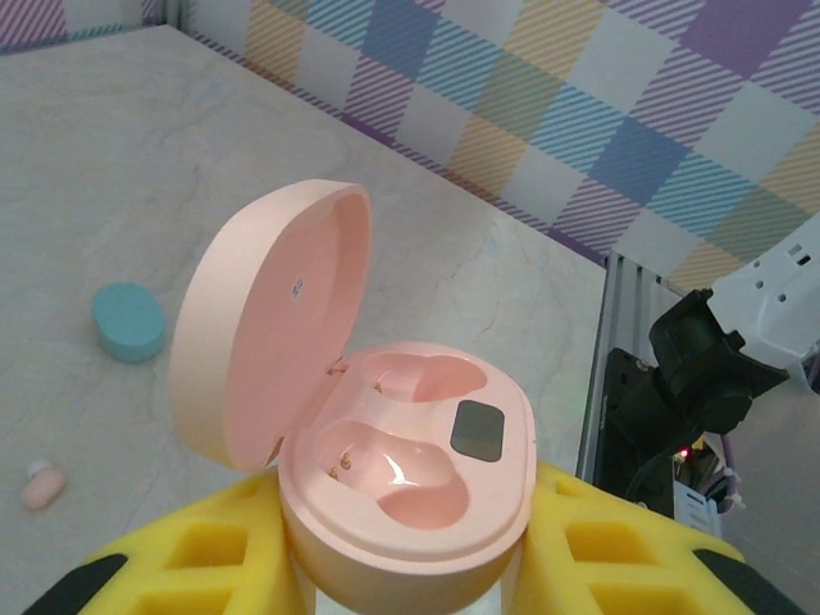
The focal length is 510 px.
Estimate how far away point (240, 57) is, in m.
0.762
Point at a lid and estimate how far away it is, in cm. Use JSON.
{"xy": [274, 294], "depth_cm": 7.2}
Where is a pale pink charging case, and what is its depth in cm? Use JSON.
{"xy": [405, 438], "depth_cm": 8.1}
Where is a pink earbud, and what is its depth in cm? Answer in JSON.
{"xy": [46, 481], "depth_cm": 27.5}
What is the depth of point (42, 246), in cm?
38.9
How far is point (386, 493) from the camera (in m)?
0.075
